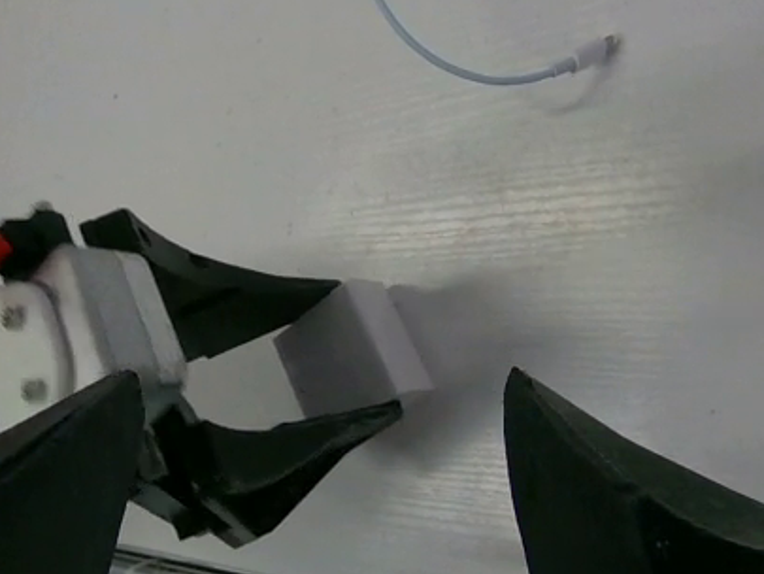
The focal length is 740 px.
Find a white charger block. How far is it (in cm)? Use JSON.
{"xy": [349, 357], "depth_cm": 31.1}
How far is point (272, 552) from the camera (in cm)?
38.5
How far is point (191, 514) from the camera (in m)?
0.265
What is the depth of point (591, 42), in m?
0.286
